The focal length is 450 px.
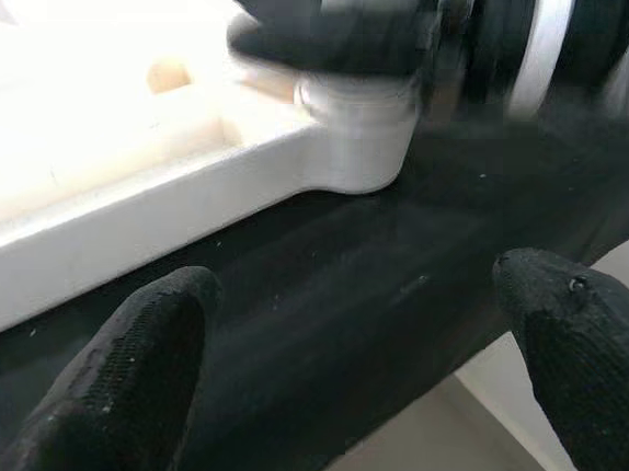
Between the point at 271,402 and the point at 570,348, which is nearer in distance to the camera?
the point at 570,348

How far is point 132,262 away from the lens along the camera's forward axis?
0.624ft

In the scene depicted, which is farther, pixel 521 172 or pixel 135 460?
pixel 521 172

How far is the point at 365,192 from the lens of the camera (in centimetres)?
23.6

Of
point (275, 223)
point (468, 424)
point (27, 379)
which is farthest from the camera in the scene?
point (468, 424)

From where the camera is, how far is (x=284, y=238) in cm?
21.9

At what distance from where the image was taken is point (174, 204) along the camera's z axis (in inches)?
7.16

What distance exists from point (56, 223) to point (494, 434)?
880 mm

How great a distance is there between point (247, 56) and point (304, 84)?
2.7 centimetres

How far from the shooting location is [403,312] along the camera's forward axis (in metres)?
0.205

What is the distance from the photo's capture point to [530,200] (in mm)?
245

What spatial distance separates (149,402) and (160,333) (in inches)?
0.42

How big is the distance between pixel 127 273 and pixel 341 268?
0.093 meters

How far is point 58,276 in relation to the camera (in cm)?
17.3

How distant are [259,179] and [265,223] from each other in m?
0.029

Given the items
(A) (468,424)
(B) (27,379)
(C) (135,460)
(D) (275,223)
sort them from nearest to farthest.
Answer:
(C) (135,460), (B) (27,379), (D) (275,223), (A) (468,424)

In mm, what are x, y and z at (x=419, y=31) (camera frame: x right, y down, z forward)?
(34, -67, 144)

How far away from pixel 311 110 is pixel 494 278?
123 mm

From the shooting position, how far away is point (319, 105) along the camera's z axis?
0.191 metres

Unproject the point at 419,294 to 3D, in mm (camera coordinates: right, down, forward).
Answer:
(49, 27, 209)

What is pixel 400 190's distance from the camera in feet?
0.802

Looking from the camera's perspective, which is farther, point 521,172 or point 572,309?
point 521,172

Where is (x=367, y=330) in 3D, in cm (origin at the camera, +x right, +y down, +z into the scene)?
(2.3, 4.1, 19.7)
